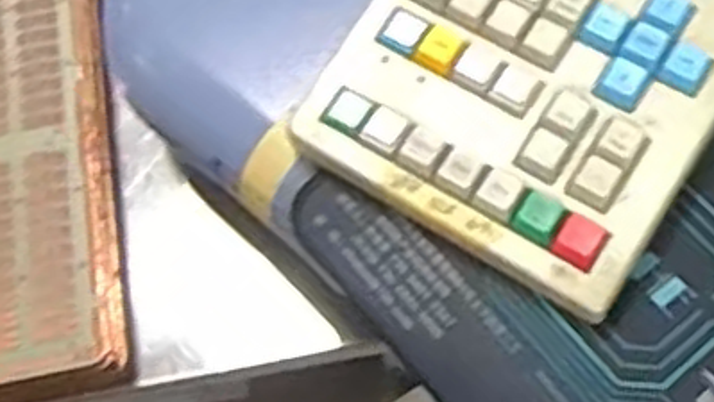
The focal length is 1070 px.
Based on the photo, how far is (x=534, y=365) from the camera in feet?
1.434

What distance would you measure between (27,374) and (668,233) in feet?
1.036

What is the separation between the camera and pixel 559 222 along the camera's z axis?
0.429m

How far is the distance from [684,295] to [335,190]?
0.156 m

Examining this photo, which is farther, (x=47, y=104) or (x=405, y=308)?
(x=47, y=104)

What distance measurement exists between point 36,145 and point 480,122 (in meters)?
0.259

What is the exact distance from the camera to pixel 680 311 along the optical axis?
0.438m

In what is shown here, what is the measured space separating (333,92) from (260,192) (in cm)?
6.3

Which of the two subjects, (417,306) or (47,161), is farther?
(47,161)

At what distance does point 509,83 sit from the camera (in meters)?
0.455

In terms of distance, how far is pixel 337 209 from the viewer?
47.5 centimetres

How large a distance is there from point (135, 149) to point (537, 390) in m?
0.286

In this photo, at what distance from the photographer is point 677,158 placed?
0.431 meters

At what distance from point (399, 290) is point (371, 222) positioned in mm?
33

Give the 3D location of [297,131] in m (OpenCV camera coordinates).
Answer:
(-0.026, -0.031, 0.474)

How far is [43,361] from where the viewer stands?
54.0 centimetres

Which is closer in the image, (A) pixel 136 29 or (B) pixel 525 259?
(B) pixel 525 259

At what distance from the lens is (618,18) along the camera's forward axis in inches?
17.79

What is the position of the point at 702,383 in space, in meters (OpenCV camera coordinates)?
(0.139, 0.073, 0.425)

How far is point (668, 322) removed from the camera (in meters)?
0.437

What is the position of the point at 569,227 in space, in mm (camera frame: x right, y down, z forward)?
(86, 11, 426)
